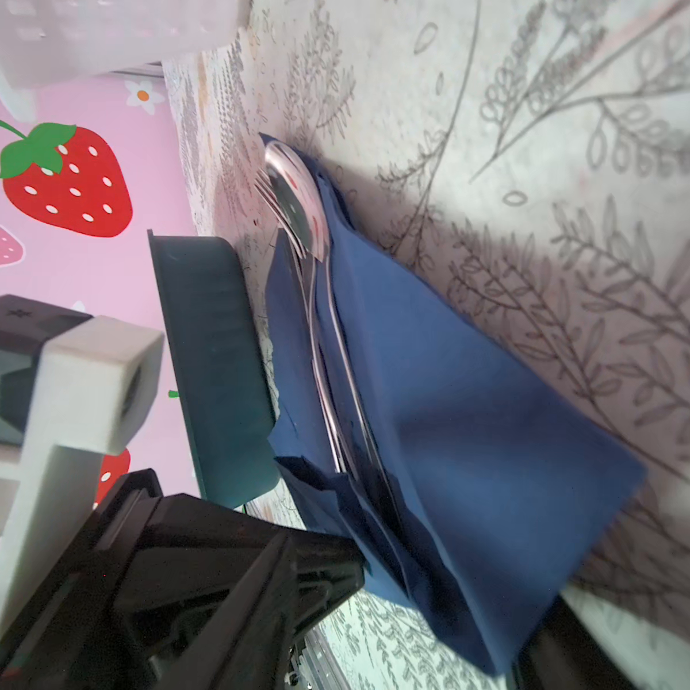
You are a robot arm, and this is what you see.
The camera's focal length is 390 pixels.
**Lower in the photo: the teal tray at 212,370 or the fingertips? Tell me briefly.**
In the photo, the fingertips appear lower than the teal tray at 212,370.

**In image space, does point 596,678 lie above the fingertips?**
No.

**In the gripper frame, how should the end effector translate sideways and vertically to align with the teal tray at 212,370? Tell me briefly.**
Go 0.140 m left and 0.072 m down.

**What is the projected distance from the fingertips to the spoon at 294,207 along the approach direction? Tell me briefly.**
0.100 m in the pointing direction.

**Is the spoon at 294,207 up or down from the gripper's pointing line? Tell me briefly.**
You'd move up.

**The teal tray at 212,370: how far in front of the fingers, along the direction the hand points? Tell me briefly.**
About 0.202 m.

